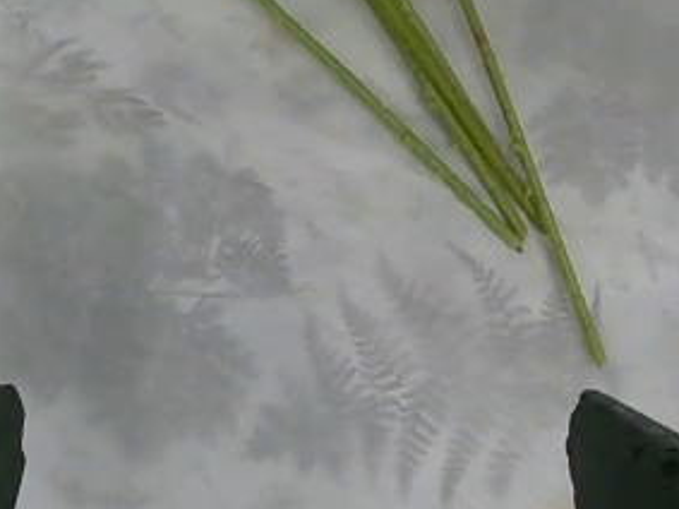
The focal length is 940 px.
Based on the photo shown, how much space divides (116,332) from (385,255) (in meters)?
0.101

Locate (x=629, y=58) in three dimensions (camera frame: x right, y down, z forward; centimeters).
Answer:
(11.8, -8.0, 39.0)

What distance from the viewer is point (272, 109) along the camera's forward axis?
335mm

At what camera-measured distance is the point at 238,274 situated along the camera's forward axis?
326 millimetres

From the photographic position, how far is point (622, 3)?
0.391 meters

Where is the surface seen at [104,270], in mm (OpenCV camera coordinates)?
(-79, 5, 310)

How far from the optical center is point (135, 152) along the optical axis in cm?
31.7

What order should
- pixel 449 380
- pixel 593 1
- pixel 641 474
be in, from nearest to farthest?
pixel 641 474, pixel 449 380, pixel 593 1

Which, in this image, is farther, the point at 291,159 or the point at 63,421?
the point at 291,159

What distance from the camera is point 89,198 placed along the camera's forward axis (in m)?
0.310

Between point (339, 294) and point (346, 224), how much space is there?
0.025 metres

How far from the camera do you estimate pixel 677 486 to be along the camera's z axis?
0.106m

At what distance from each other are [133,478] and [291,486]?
0.056 metres

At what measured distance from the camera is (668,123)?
395mm

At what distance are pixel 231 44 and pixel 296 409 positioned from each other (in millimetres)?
131

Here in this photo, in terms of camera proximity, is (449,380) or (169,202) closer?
(169,202)

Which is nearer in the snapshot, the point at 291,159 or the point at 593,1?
the point at 291,159

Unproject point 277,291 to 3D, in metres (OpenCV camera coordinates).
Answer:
(-0.022, 0.013, 0.331)

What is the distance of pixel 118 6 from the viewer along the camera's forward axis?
31.8 cm

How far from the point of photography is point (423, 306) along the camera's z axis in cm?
35.0

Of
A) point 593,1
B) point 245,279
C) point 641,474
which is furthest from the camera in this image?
point 593,1

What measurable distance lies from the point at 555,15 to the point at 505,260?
0.331ft

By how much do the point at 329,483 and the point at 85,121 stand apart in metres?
0.152
